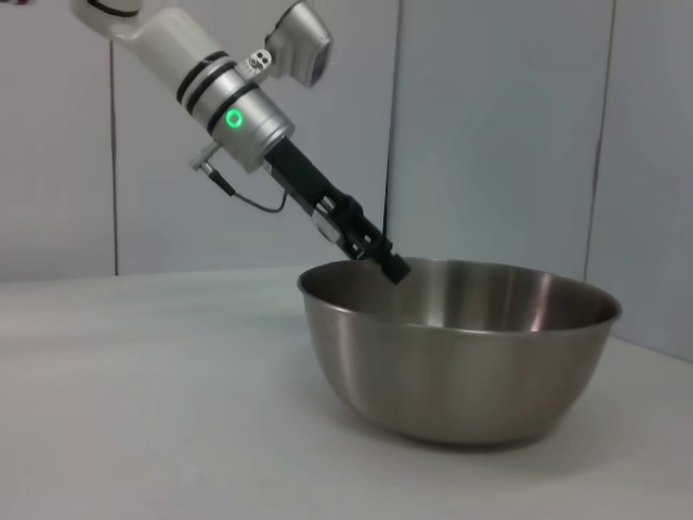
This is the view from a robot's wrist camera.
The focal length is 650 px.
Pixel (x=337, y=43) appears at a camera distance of 94 centimetres.
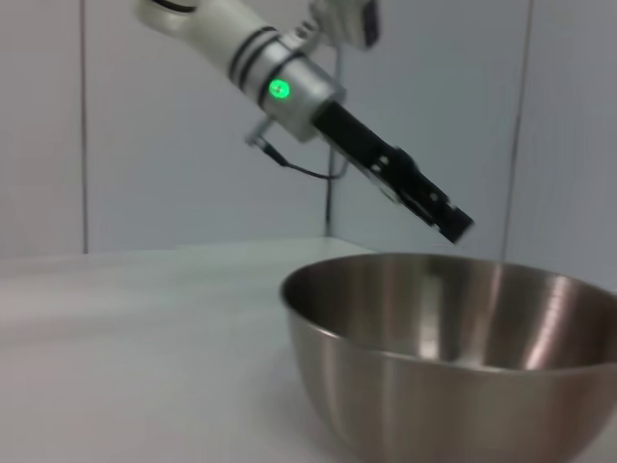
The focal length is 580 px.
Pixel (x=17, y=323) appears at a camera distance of 57 centimetres.
